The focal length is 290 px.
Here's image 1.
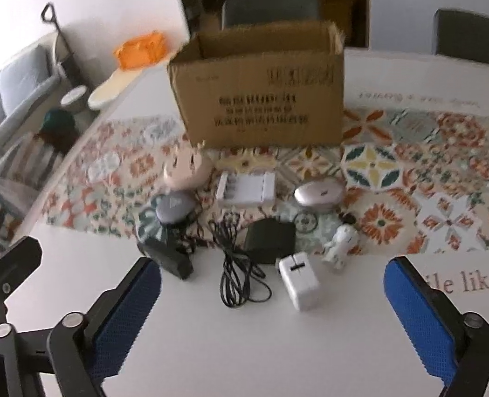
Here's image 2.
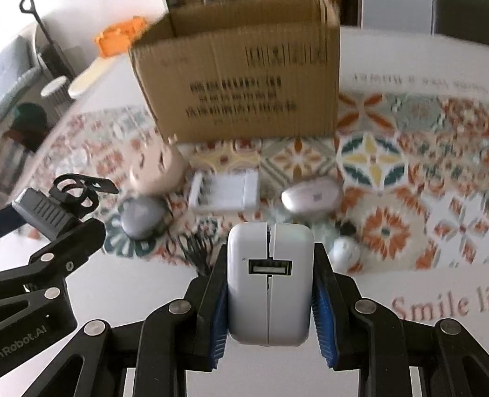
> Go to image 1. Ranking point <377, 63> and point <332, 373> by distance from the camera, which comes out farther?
point <377, 63>
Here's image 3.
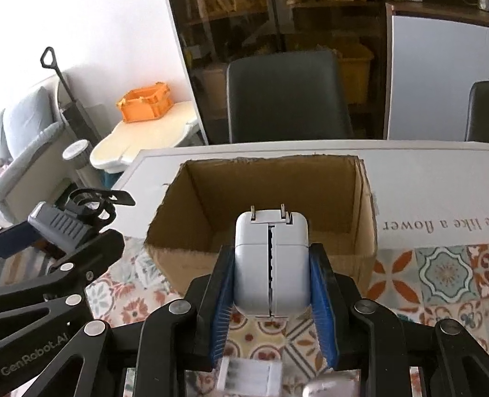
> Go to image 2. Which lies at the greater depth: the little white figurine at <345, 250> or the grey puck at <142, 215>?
the grey puck
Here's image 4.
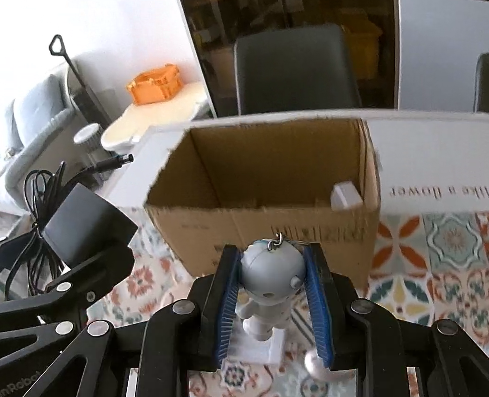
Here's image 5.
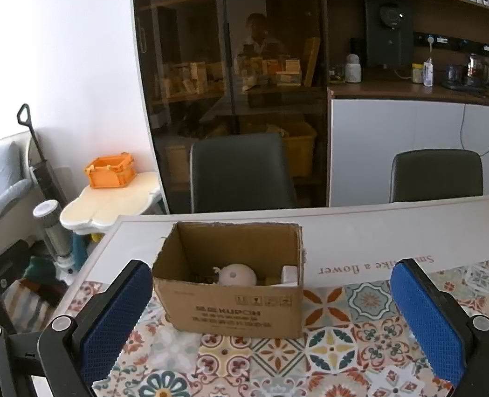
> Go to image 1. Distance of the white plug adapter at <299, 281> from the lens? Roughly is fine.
243 mm
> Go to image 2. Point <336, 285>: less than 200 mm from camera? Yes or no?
yes
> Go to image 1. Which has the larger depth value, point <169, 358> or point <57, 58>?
point <57, 58>
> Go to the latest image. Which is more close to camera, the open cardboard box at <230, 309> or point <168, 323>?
the open cardboard box at <230, 309>
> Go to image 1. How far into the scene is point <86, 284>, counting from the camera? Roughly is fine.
330 mm
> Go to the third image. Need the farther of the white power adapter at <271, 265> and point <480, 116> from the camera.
point <480, 116>
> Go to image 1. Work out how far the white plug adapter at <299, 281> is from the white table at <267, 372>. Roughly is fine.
94 mm
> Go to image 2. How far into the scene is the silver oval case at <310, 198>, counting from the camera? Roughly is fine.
267 mm
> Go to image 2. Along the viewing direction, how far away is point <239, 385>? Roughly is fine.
202 mm
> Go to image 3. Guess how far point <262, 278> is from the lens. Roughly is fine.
98 mm
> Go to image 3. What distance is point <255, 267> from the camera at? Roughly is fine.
100 mm
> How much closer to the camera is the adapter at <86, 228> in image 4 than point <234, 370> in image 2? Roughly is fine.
81 mm
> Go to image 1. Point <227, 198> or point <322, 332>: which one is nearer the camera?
point <322, 332>
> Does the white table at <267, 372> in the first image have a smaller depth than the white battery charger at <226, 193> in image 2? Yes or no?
yes
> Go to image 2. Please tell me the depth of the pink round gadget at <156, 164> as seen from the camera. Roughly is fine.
325 mm
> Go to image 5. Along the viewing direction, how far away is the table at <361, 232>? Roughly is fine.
687 mm
